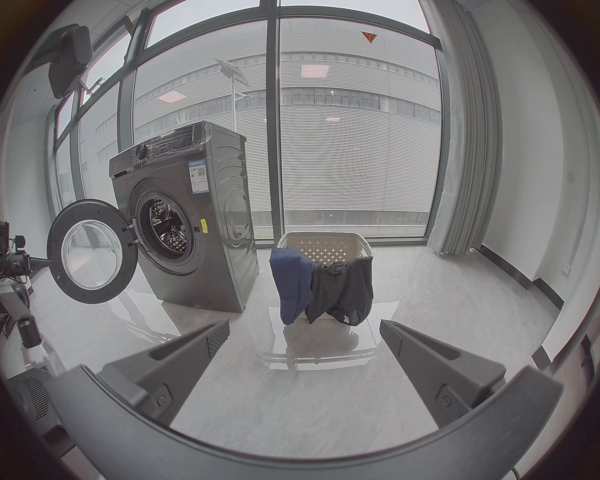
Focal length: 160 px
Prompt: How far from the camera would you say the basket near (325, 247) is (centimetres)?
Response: It's about 82.2 cm away.

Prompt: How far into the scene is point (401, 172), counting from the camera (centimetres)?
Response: Roughly 119.1 cm.

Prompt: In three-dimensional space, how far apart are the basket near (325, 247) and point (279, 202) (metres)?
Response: I get 0.522 m.

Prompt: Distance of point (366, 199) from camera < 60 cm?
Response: No.

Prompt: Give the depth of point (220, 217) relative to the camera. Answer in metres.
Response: That's 0.556 m.

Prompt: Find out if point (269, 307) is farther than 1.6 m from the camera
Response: No.

